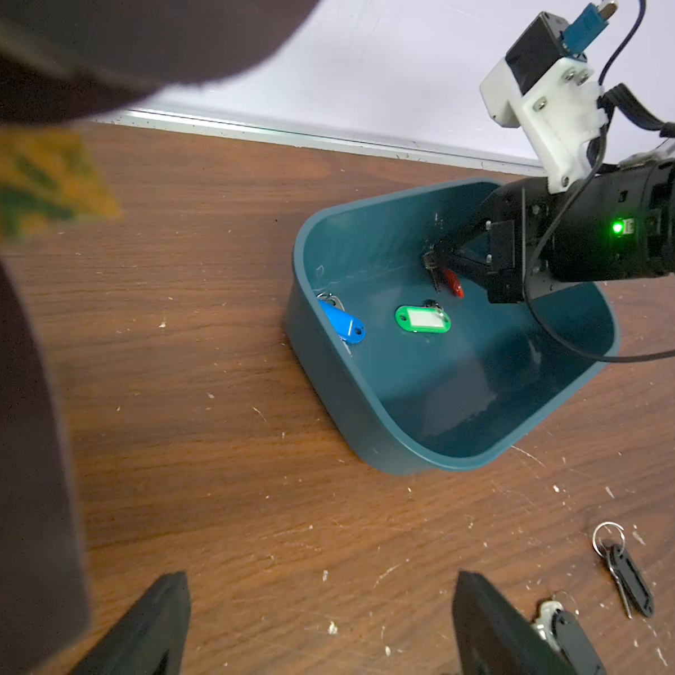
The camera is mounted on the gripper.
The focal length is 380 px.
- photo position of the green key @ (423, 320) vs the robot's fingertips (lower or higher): Higher.
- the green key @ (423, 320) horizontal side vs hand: Right.
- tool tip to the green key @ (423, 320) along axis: 9.0 in.
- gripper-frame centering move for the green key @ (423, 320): 3.5 in right, 0.9 in down.
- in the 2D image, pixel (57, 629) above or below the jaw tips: Below.
